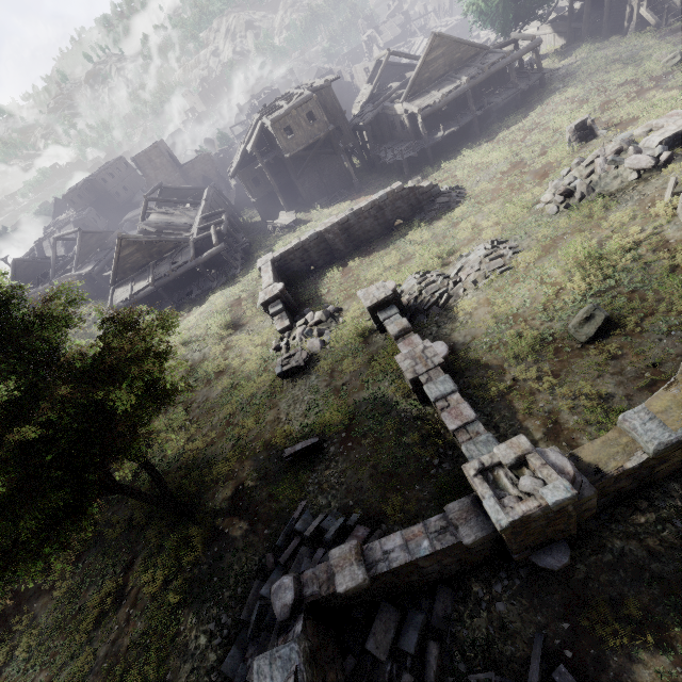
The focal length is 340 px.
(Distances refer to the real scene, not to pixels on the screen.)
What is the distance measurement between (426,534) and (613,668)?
342 cm

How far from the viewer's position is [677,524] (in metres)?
6.49

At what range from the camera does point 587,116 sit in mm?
18328

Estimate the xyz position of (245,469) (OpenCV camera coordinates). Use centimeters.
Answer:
(-354, 476, 1265)

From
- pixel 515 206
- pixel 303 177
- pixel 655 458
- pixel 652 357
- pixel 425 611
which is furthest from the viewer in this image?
pixel 303 177

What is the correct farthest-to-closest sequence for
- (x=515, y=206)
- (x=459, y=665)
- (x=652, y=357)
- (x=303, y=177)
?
(x=303, y=177) → (x=515, y=206) → (x=652, y=357) → (x=459, y=665)

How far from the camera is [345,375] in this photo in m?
14.5

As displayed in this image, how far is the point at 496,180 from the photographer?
70.6 ft

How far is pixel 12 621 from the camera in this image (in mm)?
11664

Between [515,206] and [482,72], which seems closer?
[515,206]

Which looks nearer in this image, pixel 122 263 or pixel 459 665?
pixel 459 665

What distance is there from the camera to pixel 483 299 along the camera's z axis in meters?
13.9

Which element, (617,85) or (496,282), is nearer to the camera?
(496,282)

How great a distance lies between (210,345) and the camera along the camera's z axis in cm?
2123

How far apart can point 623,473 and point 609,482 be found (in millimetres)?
297

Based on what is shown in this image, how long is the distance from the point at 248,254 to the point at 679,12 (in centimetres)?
4247

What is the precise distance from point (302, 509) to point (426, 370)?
581 cm

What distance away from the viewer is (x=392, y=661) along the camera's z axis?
22.1 feet

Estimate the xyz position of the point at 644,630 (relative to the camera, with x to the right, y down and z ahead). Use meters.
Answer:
(5.15, 4.91, 5.79)

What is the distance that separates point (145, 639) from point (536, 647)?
990 centimetres

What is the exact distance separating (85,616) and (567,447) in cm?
1540

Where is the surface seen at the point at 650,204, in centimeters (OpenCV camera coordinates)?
(1115, -493, 1228)

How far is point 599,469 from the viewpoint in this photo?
6406mm
